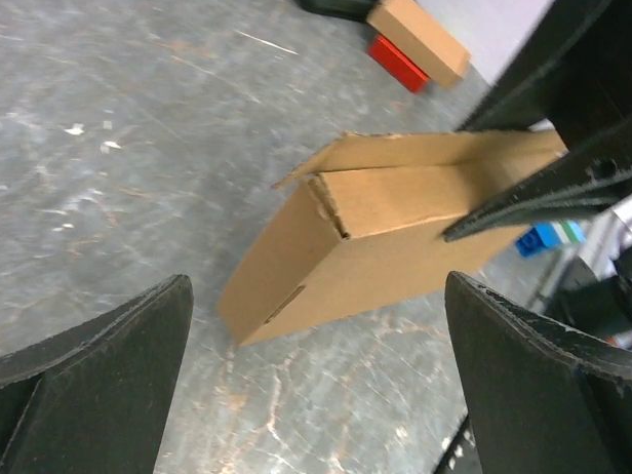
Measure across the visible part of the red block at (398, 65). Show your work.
Actual size ≈ 8.2 cm
Edges: (373, 43), (423, 87)
Size in pixels = √((423 - 373)² + (87 - 43)²) = 67 px
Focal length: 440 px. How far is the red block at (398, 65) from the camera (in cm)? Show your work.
Distance from the camera = focal length × actual size / size in pixels = 440 × 8.2 / 67 = 53.9 cm
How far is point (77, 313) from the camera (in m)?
0.255
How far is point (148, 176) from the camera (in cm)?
31.9
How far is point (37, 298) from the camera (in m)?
0.248
